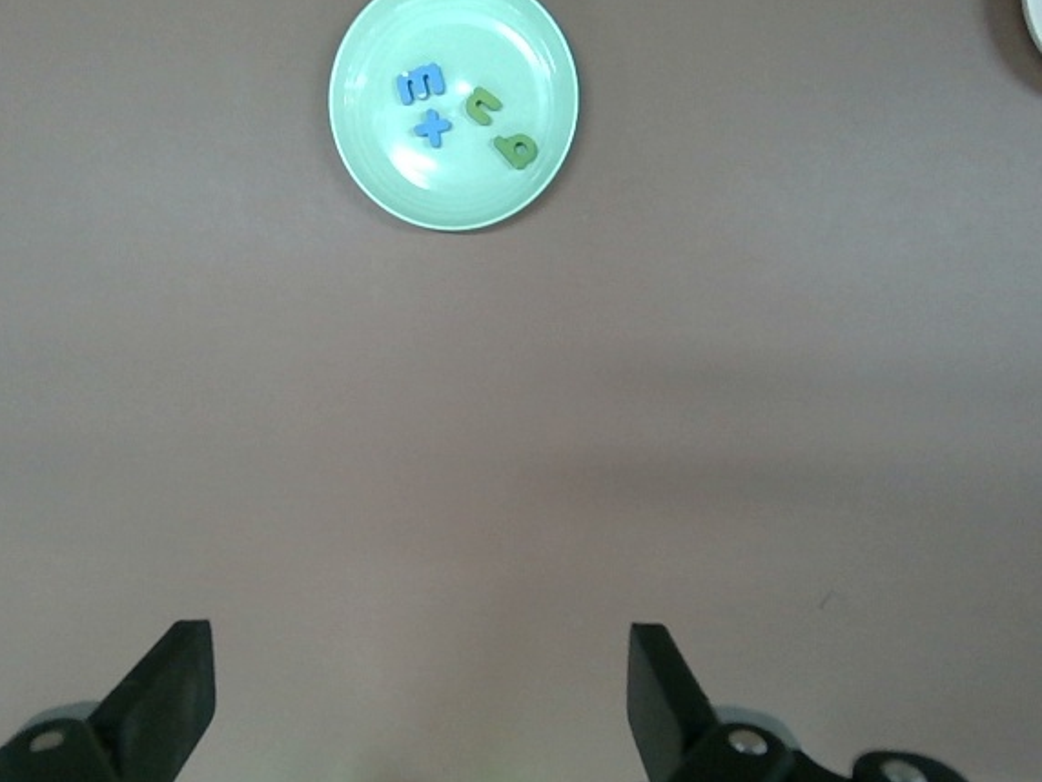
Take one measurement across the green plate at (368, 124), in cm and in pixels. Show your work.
True span ~ 20.0 cm
Edge pixels: (328, 99), (578, 99)
Apparent span = 578 - 328 = 250 px
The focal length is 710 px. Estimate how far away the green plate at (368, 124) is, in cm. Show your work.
Distance = focal length * true span / apparent span = 710 * 20.0 / 250 = 56.8 cm
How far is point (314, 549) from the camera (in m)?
0.658
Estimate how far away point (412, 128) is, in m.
0.586
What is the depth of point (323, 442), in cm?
64.0
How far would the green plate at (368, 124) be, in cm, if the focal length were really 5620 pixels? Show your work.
Distance = focal length * true span / apparent span = 5620 * 20.0 / 250 = 449.6 cm
